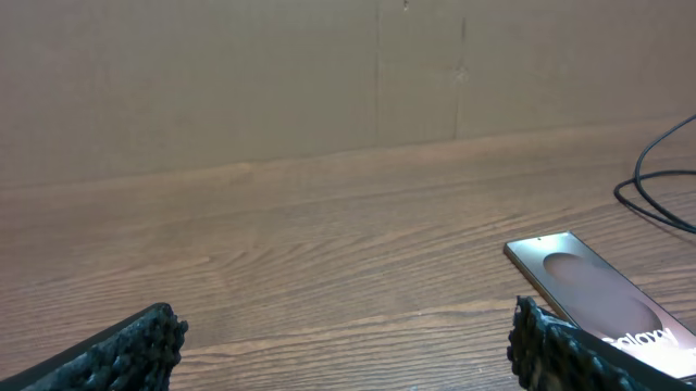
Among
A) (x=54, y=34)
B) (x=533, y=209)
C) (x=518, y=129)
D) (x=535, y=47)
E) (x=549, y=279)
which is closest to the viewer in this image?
(x=549, y=279)

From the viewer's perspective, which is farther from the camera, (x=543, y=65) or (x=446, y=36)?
(x=543, y=65)

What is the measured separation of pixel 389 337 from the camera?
0.289 meters

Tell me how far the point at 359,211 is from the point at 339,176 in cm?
10.5

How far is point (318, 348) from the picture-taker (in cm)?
28.5

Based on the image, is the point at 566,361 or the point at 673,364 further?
the point at 673,364

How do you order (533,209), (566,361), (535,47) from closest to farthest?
1. (566,361)
2. (533,209)
3. (535,47)

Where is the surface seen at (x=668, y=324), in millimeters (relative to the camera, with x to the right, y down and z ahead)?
(253, 101, 277)

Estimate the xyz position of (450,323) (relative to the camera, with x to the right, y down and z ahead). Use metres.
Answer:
(0.086, 0.107, 0.298)

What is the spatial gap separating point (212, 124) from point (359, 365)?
0.455 m

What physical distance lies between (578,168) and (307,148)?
1.404ft

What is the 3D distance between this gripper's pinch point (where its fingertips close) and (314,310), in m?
0.236

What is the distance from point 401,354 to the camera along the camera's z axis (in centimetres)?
27.5

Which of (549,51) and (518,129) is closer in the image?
(549,51)

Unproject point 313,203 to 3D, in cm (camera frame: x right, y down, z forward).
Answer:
(-4.8, 1.0, 48.2)

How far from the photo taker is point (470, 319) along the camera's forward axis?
30.0 centimetres

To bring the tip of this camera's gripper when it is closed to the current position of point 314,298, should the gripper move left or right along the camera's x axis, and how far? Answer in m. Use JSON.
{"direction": "left", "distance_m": 0.031}

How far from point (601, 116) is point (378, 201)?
0.524 metres

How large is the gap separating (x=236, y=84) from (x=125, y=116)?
0.181 m

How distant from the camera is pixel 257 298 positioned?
33.6 centimetres

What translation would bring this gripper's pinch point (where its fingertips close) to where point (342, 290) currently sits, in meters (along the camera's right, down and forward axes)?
(-0.006, 0.057, 0.243)

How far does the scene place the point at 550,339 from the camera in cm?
7.9

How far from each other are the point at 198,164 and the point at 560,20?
0.657 metres

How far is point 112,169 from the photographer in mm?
582

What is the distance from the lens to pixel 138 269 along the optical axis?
15.00 inches

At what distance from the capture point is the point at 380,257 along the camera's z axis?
1.237 ft

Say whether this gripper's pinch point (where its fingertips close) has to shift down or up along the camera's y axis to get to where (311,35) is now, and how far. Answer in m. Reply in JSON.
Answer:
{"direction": "up", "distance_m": 0.280}
